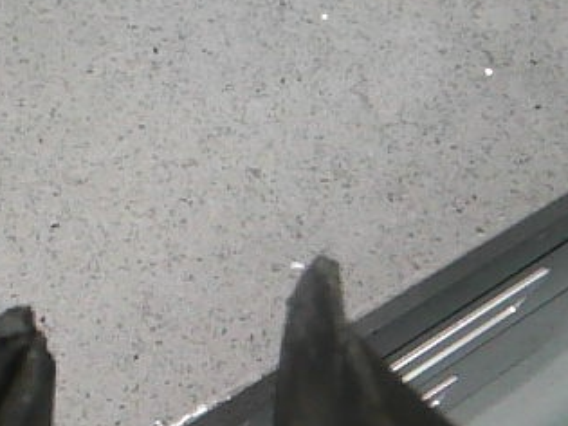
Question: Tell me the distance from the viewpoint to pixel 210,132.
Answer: Close to 39.2 centimeters.

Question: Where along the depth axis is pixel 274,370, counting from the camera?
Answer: I'd estimate 34.4 centimeters.

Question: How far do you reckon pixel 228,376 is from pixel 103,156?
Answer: I'd say 11.2 centimeters.

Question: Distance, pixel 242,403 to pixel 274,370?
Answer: Best guess: 1.9 centimeters.

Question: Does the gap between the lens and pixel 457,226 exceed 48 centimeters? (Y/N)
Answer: N.

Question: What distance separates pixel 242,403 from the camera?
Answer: 34.8 centimeters from the camera.

